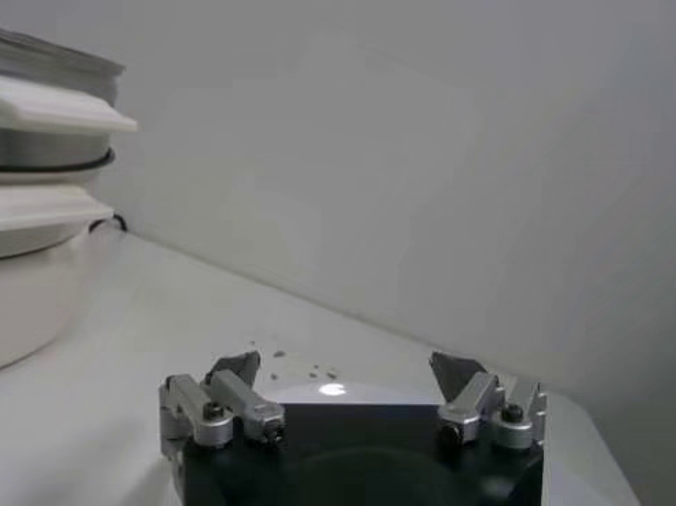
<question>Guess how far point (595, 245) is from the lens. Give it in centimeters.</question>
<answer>48.3 cm</answer>
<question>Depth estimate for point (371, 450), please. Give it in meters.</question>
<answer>0.141 m</answer>
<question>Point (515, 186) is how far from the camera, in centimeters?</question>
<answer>49.0 cm</answer>
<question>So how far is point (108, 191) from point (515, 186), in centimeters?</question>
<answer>53.5 cm</answer>
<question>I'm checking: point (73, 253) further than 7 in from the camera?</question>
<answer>Yes</answer>
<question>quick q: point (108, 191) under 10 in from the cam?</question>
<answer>No</answer>
